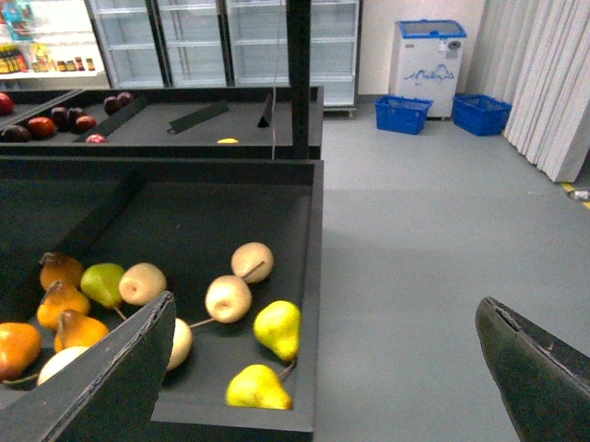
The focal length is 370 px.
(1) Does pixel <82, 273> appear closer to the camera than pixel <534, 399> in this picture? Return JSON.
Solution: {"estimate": false}
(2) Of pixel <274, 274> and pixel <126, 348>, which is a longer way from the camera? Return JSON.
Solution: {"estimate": "pixel <274, 274>"}
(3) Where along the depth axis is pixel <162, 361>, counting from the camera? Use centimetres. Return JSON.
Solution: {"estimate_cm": 9.1}
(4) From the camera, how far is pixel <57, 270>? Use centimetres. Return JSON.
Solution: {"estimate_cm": 69.2}
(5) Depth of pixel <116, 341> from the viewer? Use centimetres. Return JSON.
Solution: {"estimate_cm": 7.8}
